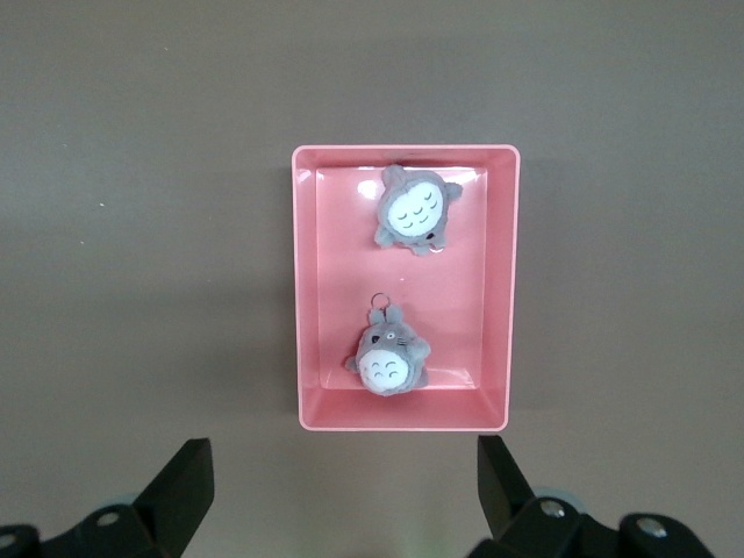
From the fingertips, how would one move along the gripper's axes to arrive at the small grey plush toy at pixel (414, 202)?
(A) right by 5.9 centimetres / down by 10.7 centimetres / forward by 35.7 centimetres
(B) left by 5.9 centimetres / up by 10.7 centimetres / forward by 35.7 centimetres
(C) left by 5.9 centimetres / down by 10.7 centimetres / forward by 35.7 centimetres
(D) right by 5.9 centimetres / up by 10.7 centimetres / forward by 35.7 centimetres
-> D
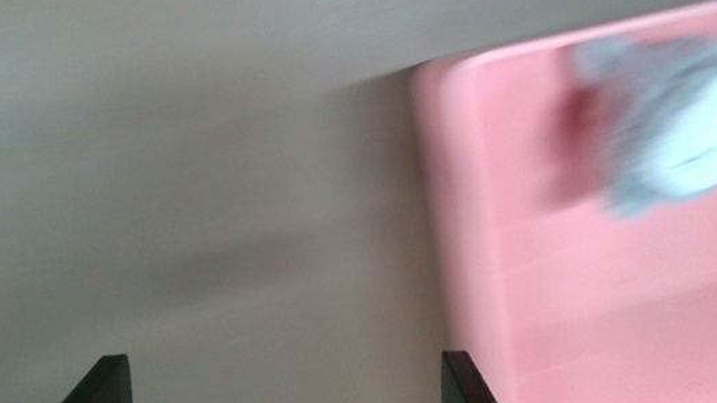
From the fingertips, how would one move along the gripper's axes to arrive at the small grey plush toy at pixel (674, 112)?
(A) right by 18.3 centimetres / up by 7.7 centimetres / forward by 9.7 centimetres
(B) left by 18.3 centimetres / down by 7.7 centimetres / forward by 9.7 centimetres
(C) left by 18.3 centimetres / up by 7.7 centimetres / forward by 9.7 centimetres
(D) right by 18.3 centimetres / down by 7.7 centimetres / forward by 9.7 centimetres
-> A
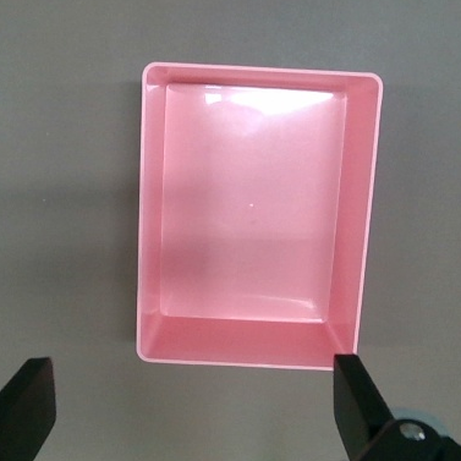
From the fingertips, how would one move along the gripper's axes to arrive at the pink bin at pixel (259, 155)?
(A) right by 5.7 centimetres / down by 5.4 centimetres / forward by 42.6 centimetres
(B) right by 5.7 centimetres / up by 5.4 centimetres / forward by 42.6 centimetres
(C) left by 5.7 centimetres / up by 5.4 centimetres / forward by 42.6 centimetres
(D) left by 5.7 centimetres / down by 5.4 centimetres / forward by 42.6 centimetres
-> B
